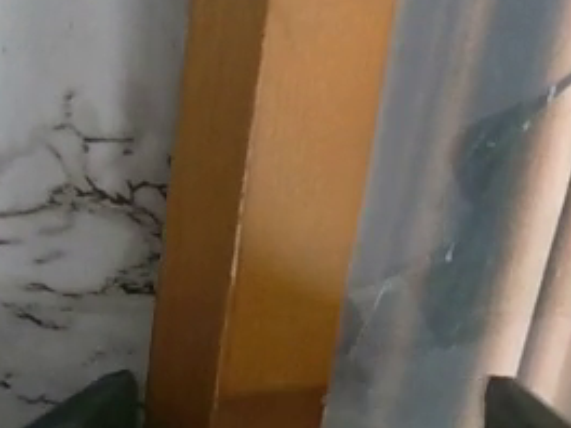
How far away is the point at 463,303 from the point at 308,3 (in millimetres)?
86

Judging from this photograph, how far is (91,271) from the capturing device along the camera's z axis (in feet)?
0.474

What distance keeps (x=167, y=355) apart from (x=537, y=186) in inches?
3.40

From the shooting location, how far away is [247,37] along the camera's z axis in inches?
4.21

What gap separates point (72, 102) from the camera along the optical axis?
13.7 centimetres

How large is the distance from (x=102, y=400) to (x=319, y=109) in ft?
0.186

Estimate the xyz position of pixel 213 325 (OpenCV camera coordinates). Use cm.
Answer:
(-1.0, 1.5, 11.6)

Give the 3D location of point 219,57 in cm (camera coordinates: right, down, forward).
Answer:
(-0.8, -2.0, 11.2)

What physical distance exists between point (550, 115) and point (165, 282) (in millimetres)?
86

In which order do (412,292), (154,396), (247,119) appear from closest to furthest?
(247,119), (154,396), (412,292)

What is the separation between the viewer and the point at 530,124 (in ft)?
0.541

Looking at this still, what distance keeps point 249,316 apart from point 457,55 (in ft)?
0.208

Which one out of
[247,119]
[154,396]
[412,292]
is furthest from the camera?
[412,292]

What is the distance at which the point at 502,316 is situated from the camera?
180mm

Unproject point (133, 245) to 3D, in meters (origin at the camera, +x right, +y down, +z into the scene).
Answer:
(-0.026, 0.006, 0.148)

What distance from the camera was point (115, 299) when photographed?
148 mm

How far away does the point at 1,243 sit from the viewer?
135 millimetres

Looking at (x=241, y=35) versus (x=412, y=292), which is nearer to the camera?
(x=241, y=35)

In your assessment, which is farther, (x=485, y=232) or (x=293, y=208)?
(x=485, y=232)

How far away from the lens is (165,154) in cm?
14.8

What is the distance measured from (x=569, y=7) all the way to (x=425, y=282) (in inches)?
2.31

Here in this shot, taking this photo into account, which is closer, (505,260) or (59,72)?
(59,72)

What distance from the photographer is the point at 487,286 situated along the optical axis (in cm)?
17.4
